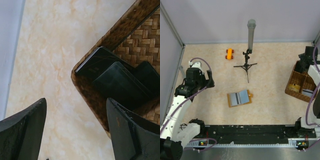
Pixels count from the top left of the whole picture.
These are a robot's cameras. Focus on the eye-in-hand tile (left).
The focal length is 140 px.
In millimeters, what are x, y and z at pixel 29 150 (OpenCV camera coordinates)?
(-34, 47, 96)

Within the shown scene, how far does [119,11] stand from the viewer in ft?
0.811

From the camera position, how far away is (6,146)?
0.065 metres

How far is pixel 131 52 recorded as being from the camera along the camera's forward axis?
24.4 cm

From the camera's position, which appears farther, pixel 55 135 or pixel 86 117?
pixel 55 135

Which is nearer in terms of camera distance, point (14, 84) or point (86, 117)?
point (86, 117)

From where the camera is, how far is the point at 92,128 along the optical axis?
31.1 centimetres

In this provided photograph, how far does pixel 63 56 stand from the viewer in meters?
0.327

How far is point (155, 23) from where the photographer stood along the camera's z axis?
21.8 centimetres

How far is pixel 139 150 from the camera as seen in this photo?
0.070 metres

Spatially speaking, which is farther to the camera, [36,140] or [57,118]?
[57,118]

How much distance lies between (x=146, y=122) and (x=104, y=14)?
22.9cm

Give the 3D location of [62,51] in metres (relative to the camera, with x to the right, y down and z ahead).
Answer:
(-0.039, -0.064, 0.327)

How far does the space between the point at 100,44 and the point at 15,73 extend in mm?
327

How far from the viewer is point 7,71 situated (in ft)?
1.486

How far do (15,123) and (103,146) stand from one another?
0.859ft

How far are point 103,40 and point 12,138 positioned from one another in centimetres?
15.9
